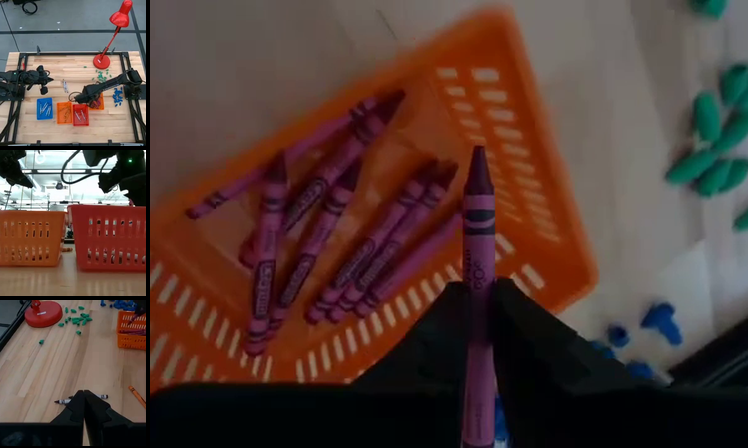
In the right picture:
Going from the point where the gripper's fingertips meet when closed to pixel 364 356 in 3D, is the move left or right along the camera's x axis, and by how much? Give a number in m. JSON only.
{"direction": "left", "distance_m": 0.045}

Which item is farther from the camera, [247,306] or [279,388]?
[247,306]

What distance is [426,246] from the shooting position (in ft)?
0.614

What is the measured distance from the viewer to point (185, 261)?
6.17 inches

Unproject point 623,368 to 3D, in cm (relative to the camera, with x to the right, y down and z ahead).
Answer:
(2.7, 2.2, 6.3)

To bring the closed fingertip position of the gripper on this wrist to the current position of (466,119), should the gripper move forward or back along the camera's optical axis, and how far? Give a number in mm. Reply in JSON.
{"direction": "forward", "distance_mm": 49}

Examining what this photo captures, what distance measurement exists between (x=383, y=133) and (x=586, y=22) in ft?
0.327

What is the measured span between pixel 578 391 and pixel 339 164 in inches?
5.02

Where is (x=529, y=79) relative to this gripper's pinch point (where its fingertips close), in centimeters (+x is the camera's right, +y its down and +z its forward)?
(1.4, -5.9, 0.2)

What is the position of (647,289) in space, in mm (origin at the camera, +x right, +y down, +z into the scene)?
(132, 44, 273)

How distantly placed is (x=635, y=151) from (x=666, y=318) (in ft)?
0.448

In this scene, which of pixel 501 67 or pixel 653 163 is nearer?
pixel 501 67

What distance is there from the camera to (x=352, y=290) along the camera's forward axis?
0.598 ft

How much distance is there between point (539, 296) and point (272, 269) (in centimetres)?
10.9

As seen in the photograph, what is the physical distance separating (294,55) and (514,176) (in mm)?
91

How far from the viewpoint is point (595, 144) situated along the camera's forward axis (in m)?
0.205

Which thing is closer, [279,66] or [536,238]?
[279,66]

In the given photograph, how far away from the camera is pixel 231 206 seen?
0.507ft

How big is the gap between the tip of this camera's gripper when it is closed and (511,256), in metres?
0.080

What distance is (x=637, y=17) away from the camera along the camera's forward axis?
0.182 m

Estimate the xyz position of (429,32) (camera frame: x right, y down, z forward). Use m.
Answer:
(-0.008, -0.073, 0.154)

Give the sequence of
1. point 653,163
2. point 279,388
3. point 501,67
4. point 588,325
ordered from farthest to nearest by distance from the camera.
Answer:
point 588,325 > point 653,163 > point 501,67 > point 279,388

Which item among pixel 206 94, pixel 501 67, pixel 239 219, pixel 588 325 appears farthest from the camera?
pixel 588 325

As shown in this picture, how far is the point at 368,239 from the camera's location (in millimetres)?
174

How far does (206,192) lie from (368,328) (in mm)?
107

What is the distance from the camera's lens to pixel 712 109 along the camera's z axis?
0.213 metres

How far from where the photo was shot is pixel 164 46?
0.128 meters
